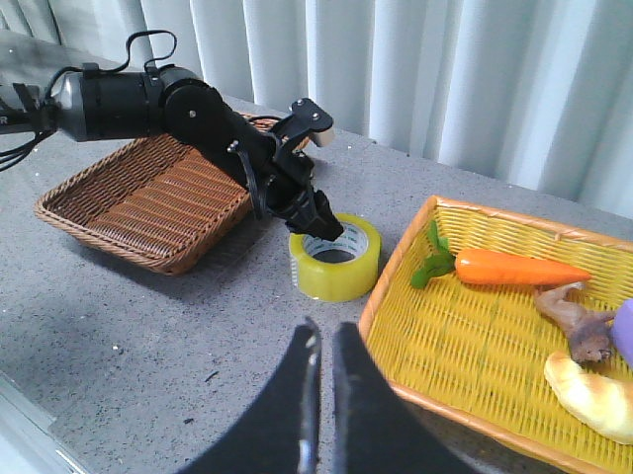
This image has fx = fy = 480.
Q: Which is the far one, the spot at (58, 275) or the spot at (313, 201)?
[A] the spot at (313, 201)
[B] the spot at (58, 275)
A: B
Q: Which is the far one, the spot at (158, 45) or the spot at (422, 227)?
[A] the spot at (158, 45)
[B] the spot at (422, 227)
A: A
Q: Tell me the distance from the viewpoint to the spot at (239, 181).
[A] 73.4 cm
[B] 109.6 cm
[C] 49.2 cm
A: C
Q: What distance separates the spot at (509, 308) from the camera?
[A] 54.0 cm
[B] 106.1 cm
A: A
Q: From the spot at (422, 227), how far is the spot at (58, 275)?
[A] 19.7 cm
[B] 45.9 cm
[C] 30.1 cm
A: B
